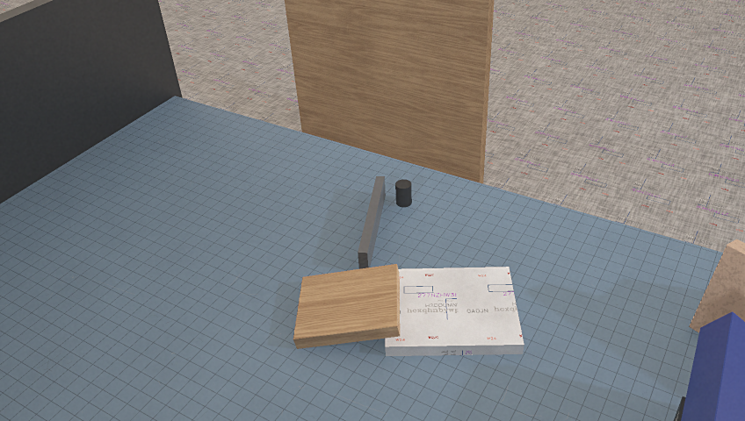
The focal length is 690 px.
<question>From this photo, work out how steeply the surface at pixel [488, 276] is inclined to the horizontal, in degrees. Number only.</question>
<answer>0</answer>
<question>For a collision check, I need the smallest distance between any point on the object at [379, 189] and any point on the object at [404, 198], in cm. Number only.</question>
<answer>1.3</answer>
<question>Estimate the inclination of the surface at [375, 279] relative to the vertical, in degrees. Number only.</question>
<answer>81</answer>
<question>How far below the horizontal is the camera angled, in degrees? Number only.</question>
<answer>38</answer>
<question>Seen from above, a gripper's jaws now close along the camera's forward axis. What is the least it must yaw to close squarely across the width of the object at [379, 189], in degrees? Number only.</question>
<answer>82</answer>
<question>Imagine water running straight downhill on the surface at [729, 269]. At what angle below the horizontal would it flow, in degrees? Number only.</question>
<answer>75</answer>
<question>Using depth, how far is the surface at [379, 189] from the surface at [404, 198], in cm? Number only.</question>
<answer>2.9</answer>
